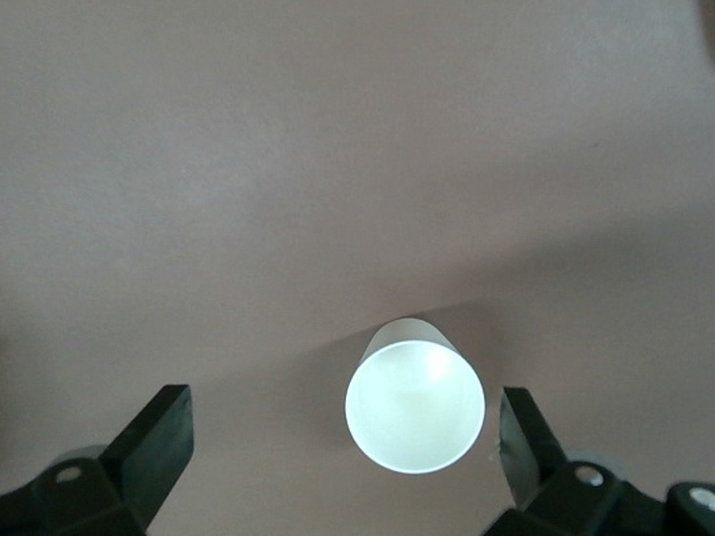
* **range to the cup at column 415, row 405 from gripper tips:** 21.3cm.
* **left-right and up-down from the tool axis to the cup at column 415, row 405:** Right by 3.6cm; down by 8.5cm.
